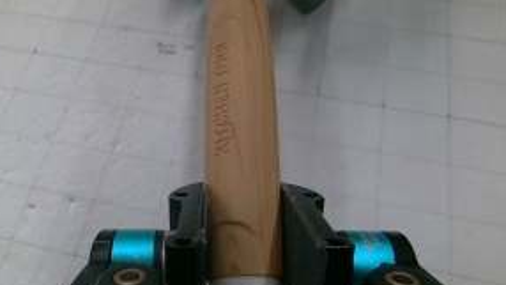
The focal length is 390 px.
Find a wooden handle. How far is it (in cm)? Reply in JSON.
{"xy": [243, 177], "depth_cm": 8.7}
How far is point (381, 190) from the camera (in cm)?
13.2
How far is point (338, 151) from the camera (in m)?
0.138
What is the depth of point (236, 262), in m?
0.081
